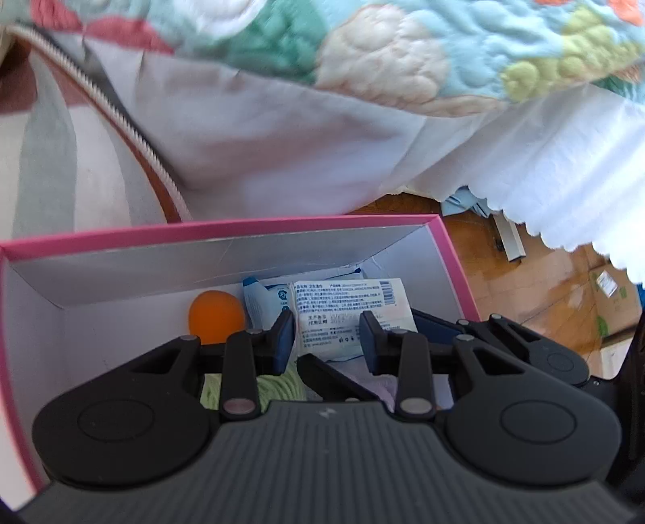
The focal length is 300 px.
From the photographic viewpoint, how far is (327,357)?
151 millimetres

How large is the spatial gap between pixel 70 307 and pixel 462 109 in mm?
286

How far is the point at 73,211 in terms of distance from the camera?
171 millimetres

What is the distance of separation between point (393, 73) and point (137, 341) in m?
0.225

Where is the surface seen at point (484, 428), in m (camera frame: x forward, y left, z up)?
(0.048, -0.034, -0.038)

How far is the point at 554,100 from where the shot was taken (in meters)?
0.235

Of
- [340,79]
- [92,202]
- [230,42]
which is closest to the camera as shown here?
[230,42]

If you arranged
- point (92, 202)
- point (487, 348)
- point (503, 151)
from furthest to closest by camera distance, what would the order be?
point (503, 151)
point (92, 202)
point (487, 348)

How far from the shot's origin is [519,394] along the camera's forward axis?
0.184 ft

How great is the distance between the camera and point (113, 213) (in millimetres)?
184

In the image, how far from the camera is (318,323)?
154 millimetres

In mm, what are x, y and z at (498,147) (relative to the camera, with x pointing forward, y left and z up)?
(293, -200, 116)

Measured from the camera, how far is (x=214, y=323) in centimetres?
17.9

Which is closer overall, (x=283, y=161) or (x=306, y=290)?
(x=306, y=290)

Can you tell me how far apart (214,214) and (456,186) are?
287mm

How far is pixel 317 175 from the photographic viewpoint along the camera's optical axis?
0.206 metres

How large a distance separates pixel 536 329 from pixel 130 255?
0.692m

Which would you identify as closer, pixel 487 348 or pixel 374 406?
pixel 374 406

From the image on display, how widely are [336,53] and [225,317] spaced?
0.164m

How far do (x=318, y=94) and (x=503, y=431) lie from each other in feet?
0.501

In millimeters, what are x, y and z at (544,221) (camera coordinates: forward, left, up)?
(284, -257, 32)

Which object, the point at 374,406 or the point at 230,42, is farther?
the point at 230,42

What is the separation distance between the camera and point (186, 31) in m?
0.095
